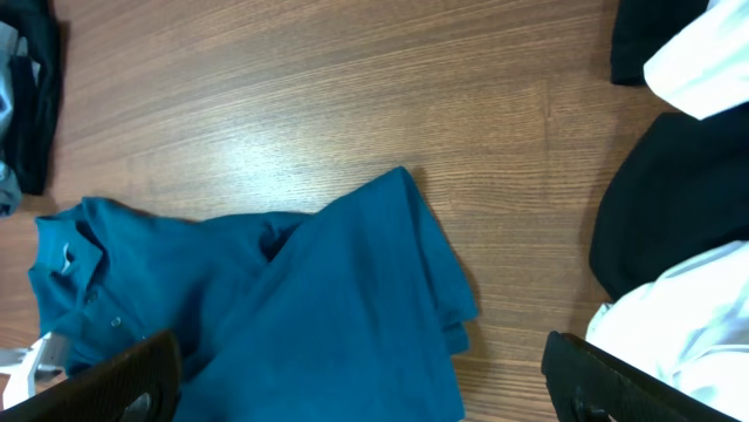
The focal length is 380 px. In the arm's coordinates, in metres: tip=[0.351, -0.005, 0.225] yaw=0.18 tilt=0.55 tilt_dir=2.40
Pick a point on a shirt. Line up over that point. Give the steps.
Shirt: at (293, 306)
Spot straight below the gripper: (472, 252)
Error right in the picture ~ -0.154 m
Error up in the picture ~ -0.051 m
Picture right, in the arm's axes = (cos(yaw), sin(yaw)) = (cos(0.18), sin(0.18)) = (0.984, 0.179)
Picture up, in the arm's axes = (-sin(yaw), cos(yaw)) = (-0.179, 0.984)
Move = error right * picture right + error up * picture up = -0.154 * (0.984, 0.179) + (-0.051) * (-0.179, 0.984) = (-0.142, -0.078) m
New position = tip + move = (0.351, -0.005) + (-0.142, -0.078) = (0.209, -0.083) m
Length of the move = sqrt((-0.142)**2 + (-0.078)**2) = 0.162 m
Lined up before the move (within 0.02 m)? 0.162 >= 0.02, so no
